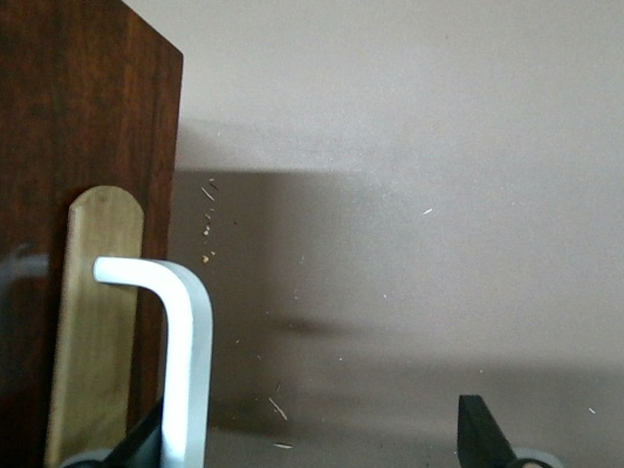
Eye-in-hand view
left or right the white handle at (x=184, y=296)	left
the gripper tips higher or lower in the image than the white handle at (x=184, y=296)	lower
